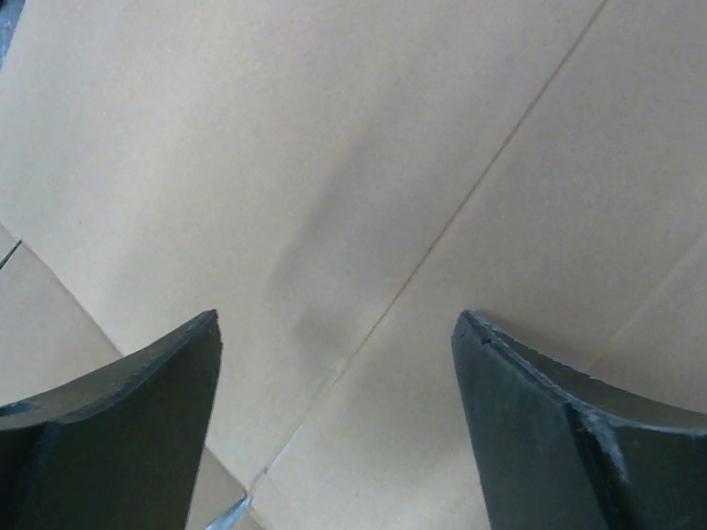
[request] What's the range from the camera to the point at <561, 244>, in centimeters? Round it. Leave out the unit.
[reply] 14
[request] Say which is more distant from the camera: the point at <550, 240> or the point at <328, 497>.
[reply] point at <328, 497>
[request] Compared with the point at <538, 410>, is the point at <403, 175> closer to the camera?
[reply] No
